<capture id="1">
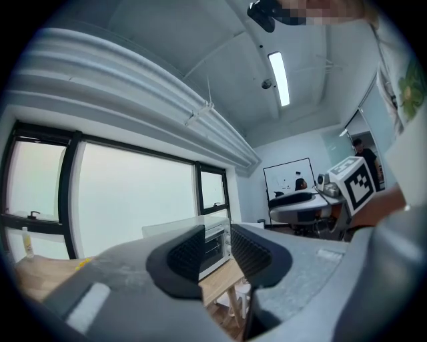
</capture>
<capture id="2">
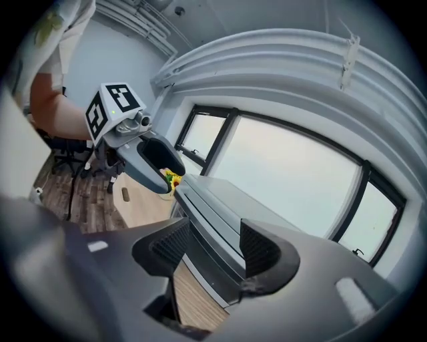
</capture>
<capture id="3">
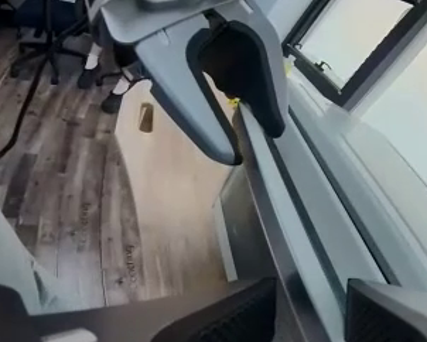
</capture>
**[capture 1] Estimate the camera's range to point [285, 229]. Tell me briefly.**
The range from the camera to point [285, 229] is 2.02 m.

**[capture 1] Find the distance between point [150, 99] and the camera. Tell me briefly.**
From where the picture was taken, point [150, 99] is about 0.67 m away.

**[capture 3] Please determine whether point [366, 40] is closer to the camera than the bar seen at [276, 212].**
no

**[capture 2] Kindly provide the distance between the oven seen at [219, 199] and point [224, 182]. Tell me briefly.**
The segment joining the oven seen at [219, 199] and point [224, 182] has a length of 0.19 m.

